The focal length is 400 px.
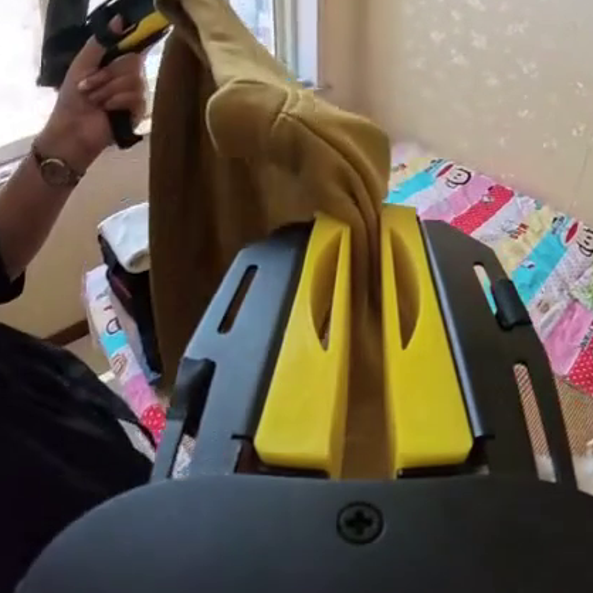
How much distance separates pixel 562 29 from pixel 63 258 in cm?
235.0

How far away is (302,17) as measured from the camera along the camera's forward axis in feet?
5.670

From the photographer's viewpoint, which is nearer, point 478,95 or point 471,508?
point 471,508

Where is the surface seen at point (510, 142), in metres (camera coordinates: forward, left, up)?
(1.444, -0.907, 0.637)

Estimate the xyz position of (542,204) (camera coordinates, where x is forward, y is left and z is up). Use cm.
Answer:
(143.1, -103.0, 35.5)

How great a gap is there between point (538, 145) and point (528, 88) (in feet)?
0.791

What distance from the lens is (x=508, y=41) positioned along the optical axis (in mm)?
1213

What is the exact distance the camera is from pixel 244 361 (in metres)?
0.079

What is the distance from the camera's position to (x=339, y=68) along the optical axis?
190.0 centimetres

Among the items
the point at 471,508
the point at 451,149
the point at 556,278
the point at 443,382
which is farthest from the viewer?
the point at 451,149

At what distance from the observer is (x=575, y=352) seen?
94.5 centimetres

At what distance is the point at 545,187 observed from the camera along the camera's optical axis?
4.592 feet

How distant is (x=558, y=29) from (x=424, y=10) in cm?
66.4

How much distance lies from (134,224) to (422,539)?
1075 millimetres

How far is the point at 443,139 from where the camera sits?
1.734m

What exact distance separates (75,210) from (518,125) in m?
1.985

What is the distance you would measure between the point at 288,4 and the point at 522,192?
5.025 feet

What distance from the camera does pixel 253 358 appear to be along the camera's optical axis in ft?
0.261

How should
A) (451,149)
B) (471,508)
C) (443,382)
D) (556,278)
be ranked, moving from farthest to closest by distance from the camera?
(451,149)
(556,278)
(443,382)
(471,508)

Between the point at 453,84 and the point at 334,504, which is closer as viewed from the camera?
the point at 334,504

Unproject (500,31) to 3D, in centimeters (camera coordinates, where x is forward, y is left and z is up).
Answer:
(122.0, -80.4, 104.8)

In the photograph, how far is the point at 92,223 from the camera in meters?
1.747

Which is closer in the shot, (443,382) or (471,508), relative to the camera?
(471,508)
